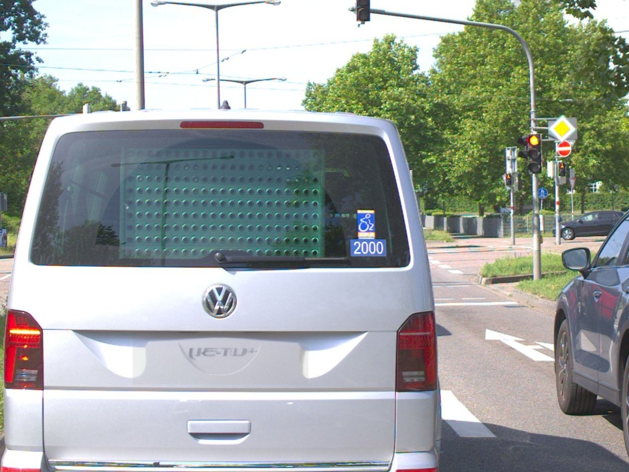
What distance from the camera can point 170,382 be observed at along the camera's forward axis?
6419mm

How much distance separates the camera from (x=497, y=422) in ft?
39.5

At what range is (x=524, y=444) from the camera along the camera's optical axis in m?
10.9

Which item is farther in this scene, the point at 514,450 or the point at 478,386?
the point at 478,386

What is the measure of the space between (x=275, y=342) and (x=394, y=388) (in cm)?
57

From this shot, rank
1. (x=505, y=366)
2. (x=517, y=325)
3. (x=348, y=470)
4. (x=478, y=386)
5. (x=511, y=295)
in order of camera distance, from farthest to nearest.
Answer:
(x=511, y=295), (x=517, y=325), (x=505, y=366), (x=478, y=386), (x=348, y=470)

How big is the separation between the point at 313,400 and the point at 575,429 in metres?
5.79

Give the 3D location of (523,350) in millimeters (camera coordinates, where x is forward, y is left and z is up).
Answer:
(18684, -2363, -1292)

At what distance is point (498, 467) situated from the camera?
998 centimetres

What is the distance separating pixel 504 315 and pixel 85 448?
19.2 metres

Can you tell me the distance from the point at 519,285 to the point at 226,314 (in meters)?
28.2

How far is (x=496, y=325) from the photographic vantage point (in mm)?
23028

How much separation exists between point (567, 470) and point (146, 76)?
22.5 m

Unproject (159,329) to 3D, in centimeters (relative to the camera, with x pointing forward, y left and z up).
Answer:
(642, 61, -36)

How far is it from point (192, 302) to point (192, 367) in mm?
316

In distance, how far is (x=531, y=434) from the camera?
11.5 m

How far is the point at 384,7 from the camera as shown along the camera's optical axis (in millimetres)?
31666

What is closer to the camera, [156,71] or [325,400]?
[325,400]

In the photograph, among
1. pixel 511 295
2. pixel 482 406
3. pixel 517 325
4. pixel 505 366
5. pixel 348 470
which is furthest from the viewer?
pixel 511 295

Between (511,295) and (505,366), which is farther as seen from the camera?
(511,295)

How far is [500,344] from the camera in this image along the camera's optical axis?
63.7 feet

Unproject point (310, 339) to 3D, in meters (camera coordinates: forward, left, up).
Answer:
(6.42, 0.02, -0.40)

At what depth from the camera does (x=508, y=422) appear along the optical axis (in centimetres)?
1210
